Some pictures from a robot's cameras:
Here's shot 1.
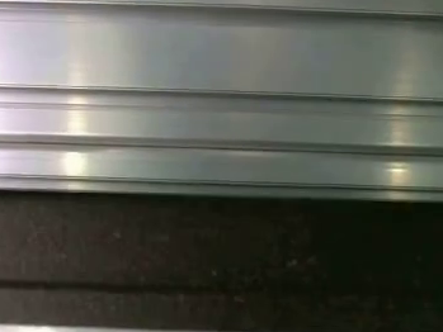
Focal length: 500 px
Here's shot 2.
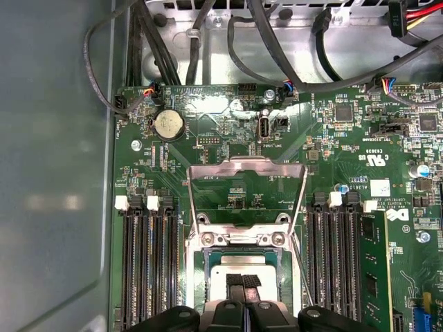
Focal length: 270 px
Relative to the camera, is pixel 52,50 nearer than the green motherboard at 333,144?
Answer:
yes
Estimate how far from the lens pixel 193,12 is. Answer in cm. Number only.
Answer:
21.2
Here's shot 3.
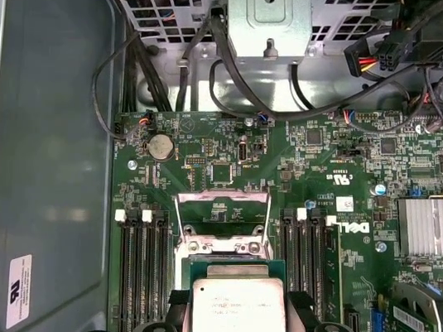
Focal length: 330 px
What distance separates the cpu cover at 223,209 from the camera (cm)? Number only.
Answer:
25.9
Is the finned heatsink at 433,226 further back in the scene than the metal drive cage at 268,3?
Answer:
yes
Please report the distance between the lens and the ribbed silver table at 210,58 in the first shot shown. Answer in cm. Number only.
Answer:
23.3
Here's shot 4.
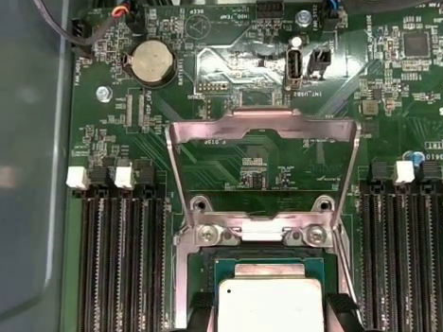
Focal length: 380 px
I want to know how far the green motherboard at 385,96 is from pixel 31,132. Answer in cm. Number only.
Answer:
15.4
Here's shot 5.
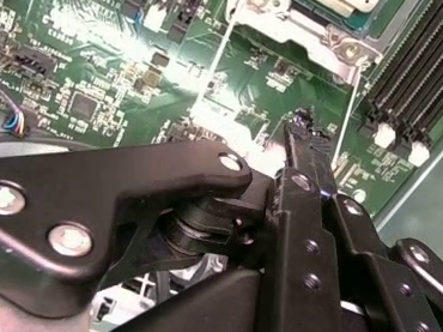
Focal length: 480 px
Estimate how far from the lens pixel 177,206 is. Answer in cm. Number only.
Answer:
10.9
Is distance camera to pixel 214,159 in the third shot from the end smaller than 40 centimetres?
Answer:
yes
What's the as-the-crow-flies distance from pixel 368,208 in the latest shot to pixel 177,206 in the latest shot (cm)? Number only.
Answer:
17.3
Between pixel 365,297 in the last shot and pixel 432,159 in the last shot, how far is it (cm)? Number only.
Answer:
16.2
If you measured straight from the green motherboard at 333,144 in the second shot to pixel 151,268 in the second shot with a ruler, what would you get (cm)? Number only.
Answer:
15.1
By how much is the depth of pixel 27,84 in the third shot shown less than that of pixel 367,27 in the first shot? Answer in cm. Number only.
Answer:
8.1
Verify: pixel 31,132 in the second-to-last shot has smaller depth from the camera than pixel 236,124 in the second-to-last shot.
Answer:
no
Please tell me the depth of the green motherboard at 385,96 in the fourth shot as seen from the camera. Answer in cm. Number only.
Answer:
16.6
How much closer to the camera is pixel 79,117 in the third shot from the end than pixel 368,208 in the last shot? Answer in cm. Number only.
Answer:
4.4
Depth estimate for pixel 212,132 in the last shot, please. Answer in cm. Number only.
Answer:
23.7
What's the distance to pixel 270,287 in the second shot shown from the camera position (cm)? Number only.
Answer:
17.1
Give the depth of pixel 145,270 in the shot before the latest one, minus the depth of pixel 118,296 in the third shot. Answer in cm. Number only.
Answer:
-8.1
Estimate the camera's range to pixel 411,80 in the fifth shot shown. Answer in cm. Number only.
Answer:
21.6
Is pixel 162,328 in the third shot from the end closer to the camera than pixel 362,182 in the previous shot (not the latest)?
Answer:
yes
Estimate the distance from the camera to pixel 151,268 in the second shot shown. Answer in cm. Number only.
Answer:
18.4
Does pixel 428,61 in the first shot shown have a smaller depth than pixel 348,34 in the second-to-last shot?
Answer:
no
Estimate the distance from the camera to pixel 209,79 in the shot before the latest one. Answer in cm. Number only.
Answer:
17.5
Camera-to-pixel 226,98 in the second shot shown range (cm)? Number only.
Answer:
19.6
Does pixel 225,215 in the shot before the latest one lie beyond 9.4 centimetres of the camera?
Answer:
yes
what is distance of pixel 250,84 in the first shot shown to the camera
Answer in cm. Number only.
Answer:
23.4
